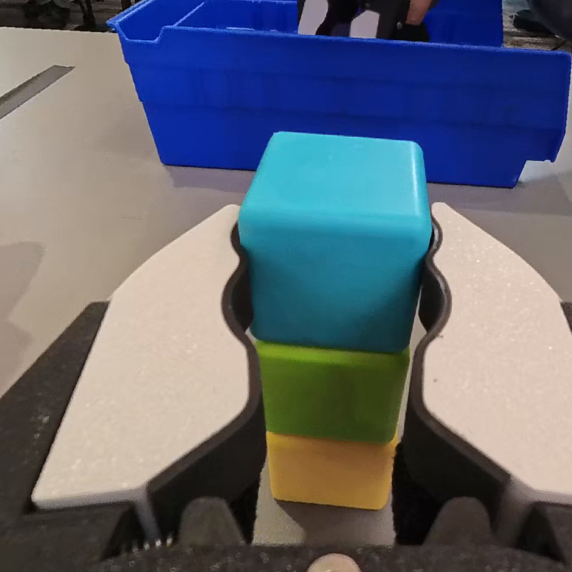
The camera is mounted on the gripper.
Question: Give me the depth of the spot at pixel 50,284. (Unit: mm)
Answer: 280mm

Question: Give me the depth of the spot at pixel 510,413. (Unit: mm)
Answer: 69mm

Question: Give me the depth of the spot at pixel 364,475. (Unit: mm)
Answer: 161mm

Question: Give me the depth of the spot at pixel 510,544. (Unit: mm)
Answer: 66mm

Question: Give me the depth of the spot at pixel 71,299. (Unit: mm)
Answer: 271mm

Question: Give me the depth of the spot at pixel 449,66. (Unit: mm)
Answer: 277mm

